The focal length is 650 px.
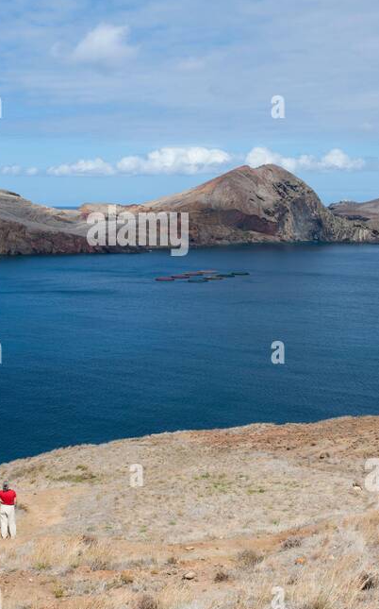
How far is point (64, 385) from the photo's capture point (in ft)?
174

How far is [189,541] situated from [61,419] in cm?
2988

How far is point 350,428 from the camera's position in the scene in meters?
32.1

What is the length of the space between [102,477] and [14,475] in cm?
468

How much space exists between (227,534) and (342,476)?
7.74 meters

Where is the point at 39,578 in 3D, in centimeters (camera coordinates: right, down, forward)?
(-312, 565, 1351)

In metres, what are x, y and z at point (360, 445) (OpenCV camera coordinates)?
(6.92, 5.80, 27.74)

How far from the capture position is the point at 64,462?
94.0 ft

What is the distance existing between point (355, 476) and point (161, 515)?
771 cm

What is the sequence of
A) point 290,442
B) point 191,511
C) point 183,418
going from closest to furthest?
point 191,511, point 290,442, point 183,418

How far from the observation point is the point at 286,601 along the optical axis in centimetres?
1012

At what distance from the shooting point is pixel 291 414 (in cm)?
4630

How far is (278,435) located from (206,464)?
20.0ft

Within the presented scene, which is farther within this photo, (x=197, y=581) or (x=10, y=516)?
(x=10, y=516)

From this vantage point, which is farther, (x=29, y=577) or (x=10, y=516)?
(x=10, y=516)

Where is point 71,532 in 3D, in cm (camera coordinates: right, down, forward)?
(-333, 640, 1833)

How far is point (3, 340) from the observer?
69644mm

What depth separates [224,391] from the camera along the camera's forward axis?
5204 centimetres

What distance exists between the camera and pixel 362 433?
30.2 meters

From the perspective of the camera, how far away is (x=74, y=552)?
15.1 m

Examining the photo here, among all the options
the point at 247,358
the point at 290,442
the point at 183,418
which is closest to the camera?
the point at 290,442

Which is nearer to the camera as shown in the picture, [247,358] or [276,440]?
[276,440]

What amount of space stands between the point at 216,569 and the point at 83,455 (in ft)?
57.0
